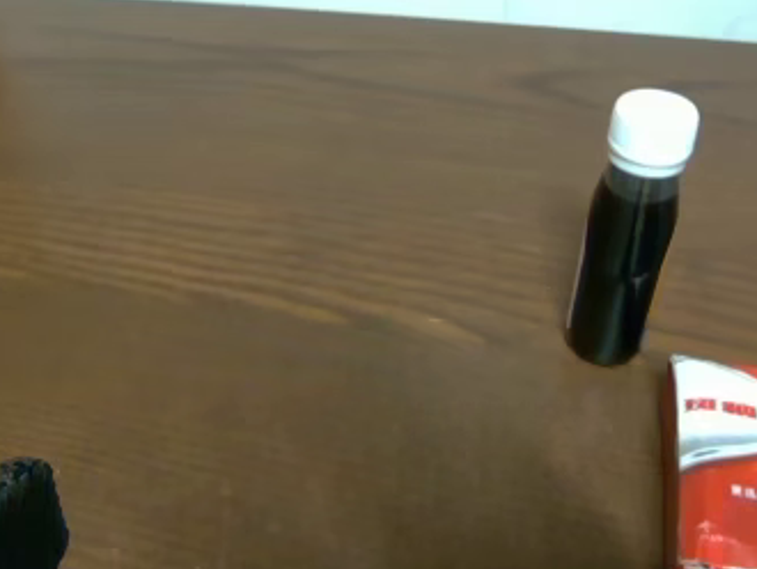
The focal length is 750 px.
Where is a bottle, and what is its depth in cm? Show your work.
Location: (654, 115)
Opposite edges: (587, 216), (670, 237)
Size in the image = √((670 − 587)² + (237 − 216)²) = 86 px
Real size ≈ 3.1 cm
Depth = focal length × real size / size in the image = 750 × 3.1 / 86 = 27.0 cm
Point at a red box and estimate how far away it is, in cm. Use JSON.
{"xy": [746, 411], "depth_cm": 25.7}
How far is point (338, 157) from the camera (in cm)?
44.5
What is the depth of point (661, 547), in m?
0.253
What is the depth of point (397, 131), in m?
0.468
